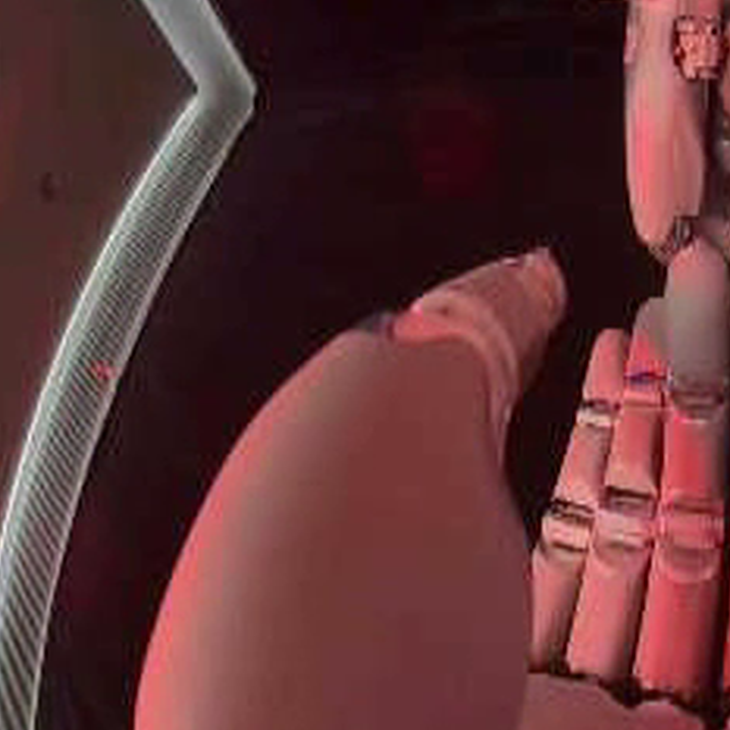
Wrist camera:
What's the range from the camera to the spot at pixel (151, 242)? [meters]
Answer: Approximately 1.299 m
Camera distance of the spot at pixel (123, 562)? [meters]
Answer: Approximately 0.970 m
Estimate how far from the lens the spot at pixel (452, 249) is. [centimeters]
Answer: Approximately 85.1 cm
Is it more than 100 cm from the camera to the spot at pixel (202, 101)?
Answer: Yes
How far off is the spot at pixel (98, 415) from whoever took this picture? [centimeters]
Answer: Approximately 116.3 cm
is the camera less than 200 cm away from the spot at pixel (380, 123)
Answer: Yes
